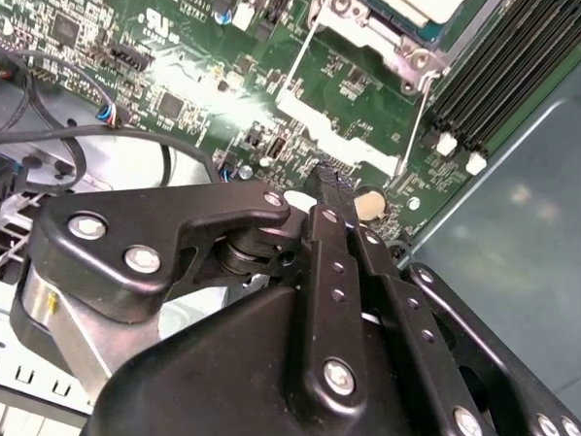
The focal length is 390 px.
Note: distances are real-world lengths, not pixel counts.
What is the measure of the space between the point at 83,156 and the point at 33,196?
0.133 feet

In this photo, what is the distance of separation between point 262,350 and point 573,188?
0.156 meters

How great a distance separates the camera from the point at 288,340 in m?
0.074

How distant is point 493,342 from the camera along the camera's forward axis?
0.336ft

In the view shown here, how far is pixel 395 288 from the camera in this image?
0.097 meters

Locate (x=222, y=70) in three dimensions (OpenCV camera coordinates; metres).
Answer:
(-0.034, -0.074, 0.194)

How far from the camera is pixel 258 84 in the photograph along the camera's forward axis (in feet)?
0.647

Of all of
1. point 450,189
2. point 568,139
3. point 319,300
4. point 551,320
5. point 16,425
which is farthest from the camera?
point 16,425

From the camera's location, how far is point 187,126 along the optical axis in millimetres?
210

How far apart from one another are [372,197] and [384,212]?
0.052ft

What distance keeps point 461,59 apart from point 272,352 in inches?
6.91

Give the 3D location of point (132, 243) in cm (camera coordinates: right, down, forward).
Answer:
(-3.0, 0.5, 7.3)

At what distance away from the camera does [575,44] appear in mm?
179

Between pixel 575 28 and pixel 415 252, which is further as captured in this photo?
pixel 415 252

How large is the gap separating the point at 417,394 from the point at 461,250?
14.9 cm

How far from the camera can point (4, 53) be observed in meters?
0.188

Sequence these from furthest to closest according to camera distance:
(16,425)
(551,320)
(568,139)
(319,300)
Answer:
(16,425) → (568,139) → (551,320) → (319,300)

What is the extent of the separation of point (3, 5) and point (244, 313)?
204 millimetres

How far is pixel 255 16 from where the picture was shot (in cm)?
16.7

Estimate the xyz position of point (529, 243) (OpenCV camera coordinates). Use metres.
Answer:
(0.104, 0.011, 0.165)

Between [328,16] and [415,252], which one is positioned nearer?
[328,16]

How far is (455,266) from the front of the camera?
20.1cm
